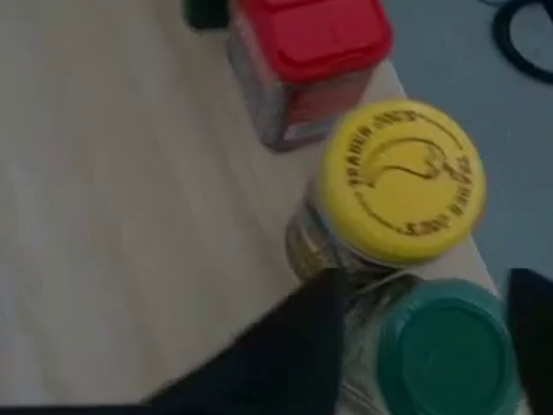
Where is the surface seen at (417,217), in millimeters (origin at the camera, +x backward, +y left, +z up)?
(-153, -40, -3)

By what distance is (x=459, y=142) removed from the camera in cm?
16.1

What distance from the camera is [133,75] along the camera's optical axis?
0.27 metres

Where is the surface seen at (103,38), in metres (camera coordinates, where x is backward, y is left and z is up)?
(-0.272, 0.078, 0.078)

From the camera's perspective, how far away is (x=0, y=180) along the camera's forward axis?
251 millimetres

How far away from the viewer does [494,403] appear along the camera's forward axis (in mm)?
138

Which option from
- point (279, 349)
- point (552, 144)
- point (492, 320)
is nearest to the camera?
point (279, 349)

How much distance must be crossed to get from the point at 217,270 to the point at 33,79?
117 mm

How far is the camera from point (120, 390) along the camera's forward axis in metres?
0.23

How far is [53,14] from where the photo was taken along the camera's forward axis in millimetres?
273

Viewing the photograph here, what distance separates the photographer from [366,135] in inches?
6.20

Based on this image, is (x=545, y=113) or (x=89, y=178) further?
(x=545, y=113)

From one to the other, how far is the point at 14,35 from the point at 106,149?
68 millimetres

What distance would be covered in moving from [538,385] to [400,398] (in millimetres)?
59

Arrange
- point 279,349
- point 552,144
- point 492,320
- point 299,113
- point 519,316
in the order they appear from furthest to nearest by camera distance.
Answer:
point 552,144 > point 299,113 > point 492,320 > point 519,316 > point 279,349

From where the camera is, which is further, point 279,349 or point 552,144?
point 552,144

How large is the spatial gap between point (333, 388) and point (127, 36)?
22.6 cm

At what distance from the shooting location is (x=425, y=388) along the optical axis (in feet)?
0.45

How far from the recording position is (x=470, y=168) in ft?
0.52

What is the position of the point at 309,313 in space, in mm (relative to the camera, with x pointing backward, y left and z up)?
(-84, -5, -16)

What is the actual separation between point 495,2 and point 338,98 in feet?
4.55

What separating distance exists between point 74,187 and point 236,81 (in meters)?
0.09

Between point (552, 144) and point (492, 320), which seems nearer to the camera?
point (492, 320)
